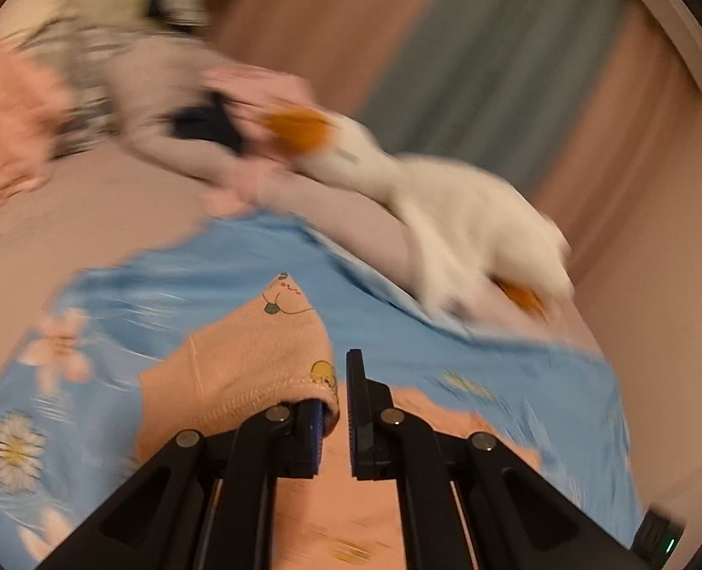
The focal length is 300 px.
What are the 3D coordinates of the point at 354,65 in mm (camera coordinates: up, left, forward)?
(829, -18, 890)

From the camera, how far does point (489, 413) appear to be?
0.395 m

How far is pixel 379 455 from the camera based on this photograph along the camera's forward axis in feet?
0.228

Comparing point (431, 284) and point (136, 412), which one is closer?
point (136, 412)

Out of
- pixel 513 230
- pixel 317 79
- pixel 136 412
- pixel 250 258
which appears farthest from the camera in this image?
pixel 317 79

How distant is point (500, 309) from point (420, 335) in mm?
207

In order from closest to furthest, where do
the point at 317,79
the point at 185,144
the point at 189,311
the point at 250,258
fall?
1. the point at 189,311
2. the point at 250,258
3. the point at 185,144
4. the point at 317,79

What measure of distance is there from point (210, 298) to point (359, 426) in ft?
0.921

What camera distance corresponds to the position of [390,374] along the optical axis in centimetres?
36.8

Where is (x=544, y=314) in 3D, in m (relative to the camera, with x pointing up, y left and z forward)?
(-0.077, -0.513, 0.658)

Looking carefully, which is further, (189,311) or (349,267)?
(349,267)

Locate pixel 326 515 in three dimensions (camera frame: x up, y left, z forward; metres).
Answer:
(-0.199, 0.019, 0.196)

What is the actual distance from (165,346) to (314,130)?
39.7cm

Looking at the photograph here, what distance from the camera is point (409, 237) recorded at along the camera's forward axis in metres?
0.507

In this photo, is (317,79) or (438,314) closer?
(438,314)

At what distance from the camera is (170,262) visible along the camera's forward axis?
0.307 metres

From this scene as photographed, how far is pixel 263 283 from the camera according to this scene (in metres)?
0.360

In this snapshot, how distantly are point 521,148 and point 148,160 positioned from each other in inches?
49.41

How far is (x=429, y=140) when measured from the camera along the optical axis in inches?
40.19

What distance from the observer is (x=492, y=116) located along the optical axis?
91.1cm

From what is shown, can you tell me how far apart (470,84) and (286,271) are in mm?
1026

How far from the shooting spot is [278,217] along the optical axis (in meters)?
0.464

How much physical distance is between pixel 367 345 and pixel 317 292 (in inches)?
4.11
